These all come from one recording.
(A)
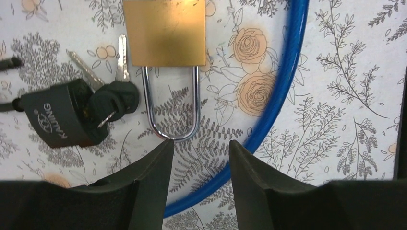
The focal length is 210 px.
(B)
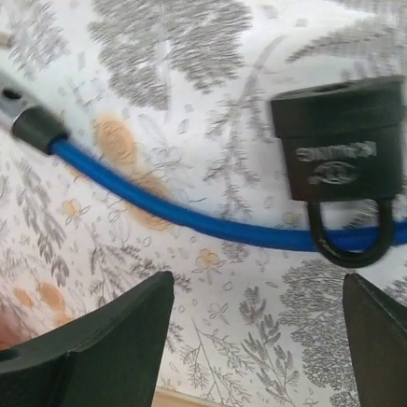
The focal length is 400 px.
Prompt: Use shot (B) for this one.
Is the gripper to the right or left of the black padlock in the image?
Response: left

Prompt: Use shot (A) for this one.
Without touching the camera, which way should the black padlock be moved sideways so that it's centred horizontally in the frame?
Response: right

